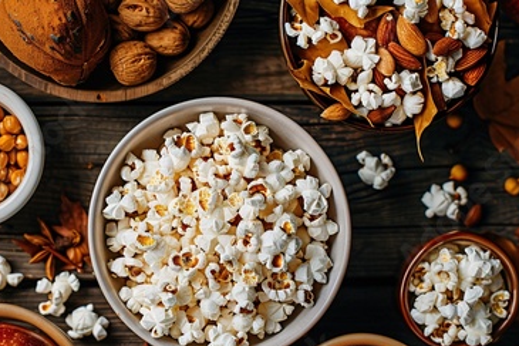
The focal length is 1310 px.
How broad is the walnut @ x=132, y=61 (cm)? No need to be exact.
Close to 3 cm.
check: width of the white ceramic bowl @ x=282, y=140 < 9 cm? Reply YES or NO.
NO
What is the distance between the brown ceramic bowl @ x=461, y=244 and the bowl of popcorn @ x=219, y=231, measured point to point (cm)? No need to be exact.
Around 19 cm, point to point.
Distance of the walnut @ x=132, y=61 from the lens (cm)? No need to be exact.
Around 97 cm.
